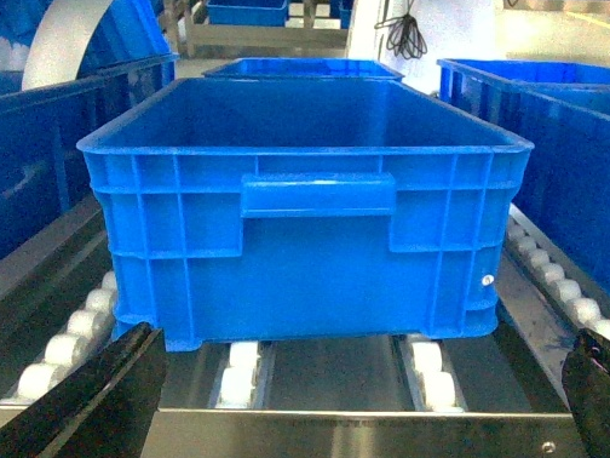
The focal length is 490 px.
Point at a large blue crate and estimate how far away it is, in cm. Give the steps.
Pixel: (314, 206)
Edges: (105, 218), (510, 199)
Size in pixels = √((510 - 105)² + (218 - 199)²) = 405 px
Actual size ≈ 28.9 cm
Depth = focal length · actual size / size in pixels = 490 · 28.9 / 405 = 35.0 cm
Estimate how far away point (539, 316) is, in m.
0.399
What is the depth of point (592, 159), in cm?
50.6
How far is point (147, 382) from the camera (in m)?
0.087
